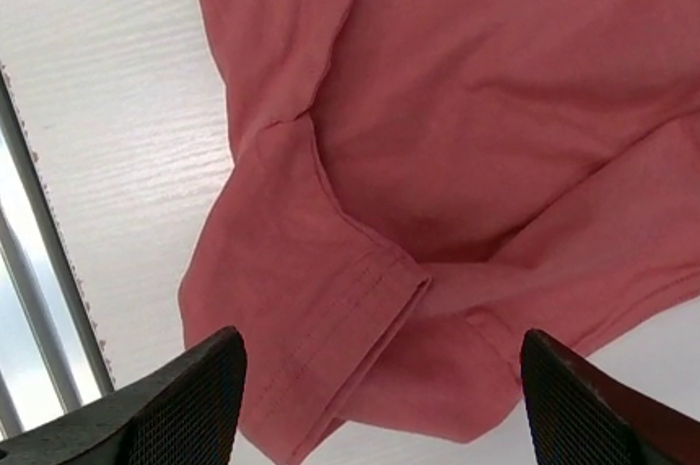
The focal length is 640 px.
From the hand's current position, the salmon t-shirt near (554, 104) is to the right.
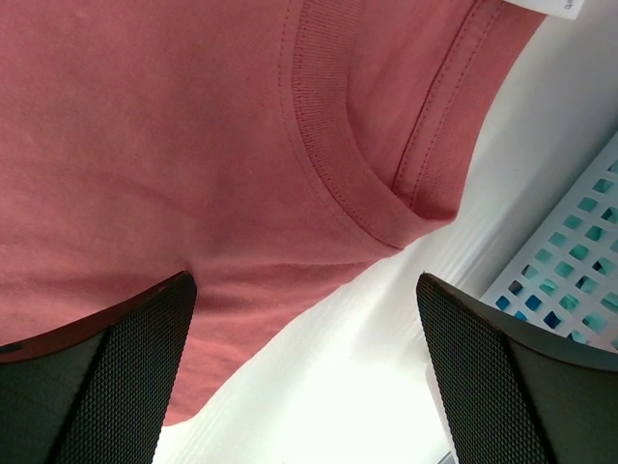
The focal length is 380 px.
From the hand's current position, the salmon t-shirt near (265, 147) is to the left.
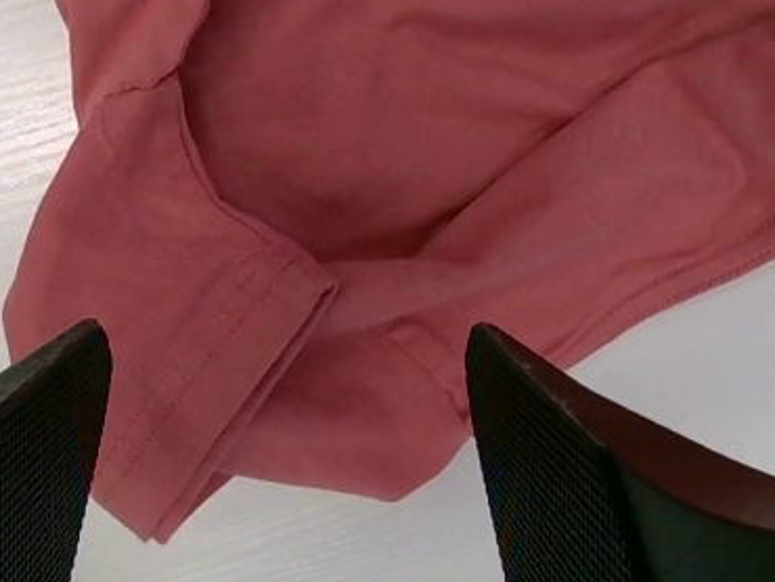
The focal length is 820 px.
From the hand's current position, the salmon t-shirt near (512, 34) is to the right.
